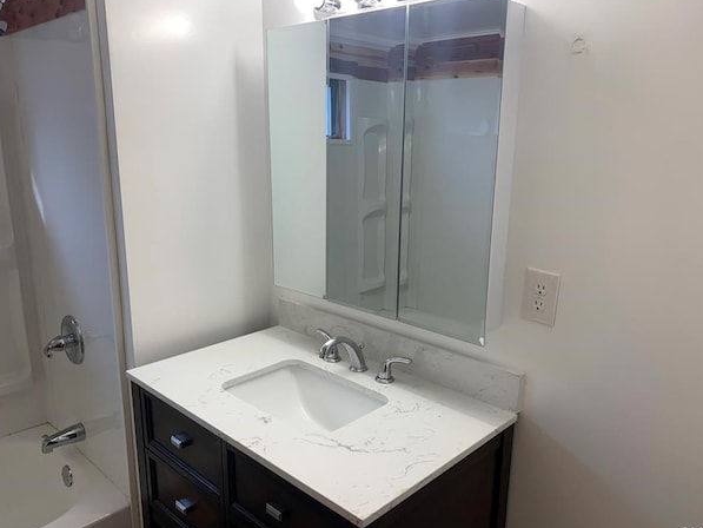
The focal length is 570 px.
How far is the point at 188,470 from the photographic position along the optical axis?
1.40 m

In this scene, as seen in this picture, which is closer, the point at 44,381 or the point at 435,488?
the point at 435,488

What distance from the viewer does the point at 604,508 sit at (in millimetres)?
1208

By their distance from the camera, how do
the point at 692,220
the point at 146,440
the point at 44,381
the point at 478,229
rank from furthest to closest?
the point at 44,381 > the point at 146,440 > the point at 478,229 > the point at 692,220

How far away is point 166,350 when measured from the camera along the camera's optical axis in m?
1.64

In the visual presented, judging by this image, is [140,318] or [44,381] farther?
[44,381]

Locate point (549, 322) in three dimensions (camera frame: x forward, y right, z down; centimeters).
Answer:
(122, 42, 13)

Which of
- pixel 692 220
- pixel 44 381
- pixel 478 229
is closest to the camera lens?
pixel 692 220

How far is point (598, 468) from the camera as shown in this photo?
3.94 feet

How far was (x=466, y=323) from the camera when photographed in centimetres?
132

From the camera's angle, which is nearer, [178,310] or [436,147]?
[436,147]

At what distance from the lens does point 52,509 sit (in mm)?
2016

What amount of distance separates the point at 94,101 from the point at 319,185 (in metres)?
0.62

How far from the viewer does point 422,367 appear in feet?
4.78

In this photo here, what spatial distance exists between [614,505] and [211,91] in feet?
4.68

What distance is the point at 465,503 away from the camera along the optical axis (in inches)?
48.8

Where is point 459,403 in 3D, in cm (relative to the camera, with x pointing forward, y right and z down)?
(133, 25, 33)

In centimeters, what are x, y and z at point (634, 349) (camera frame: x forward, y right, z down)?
(111, 55, 17)

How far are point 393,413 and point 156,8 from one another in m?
1.16

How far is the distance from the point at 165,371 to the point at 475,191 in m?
0.92

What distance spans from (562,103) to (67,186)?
4.44 ft

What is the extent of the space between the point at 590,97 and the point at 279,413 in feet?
3.46

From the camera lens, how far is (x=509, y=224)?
1250 millimetres
